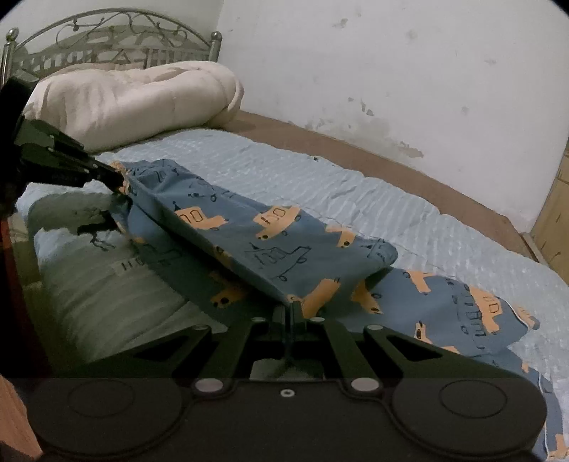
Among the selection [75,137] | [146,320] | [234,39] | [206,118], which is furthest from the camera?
[234,39]

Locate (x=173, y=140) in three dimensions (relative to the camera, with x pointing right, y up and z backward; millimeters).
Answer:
(-312, 282, -632)

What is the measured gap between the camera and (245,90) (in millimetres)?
1579

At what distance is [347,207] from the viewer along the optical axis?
18.47 inches

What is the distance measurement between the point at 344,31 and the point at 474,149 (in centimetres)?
95.5

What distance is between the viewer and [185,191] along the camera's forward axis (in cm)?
31.7

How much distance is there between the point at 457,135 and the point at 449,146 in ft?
0.265

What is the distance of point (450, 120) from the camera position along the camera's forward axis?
3.455ft

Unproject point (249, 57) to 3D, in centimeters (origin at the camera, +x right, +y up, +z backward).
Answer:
(-26.3, 126.1, -145.4)

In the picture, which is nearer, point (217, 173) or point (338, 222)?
point (338, 222)

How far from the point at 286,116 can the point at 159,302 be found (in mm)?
1588

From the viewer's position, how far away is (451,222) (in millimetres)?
506

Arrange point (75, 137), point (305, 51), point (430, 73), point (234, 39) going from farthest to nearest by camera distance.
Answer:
point (234, 39) > point (305, 51) > point (430, 73) > point (75, 137)

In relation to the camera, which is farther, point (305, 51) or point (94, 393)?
point (305, 51)

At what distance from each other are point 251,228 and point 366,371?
0.223 m

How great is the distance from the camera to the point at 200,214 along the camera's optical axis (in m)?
0.283

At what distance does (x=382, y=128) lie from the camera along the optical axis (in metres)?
1.266

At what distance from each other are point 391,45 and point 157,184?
1397mm

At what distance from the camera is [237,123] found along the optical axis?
4.001ft

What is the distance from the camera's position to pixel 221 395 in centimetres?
5.1

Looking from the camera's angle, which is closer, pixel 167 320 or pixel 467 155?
pixel 167 320

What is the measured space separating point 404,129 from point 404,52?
0.437 m

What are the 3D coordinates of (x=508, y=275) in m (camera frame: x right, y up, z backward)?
(0.426, -0.060, -0.382)
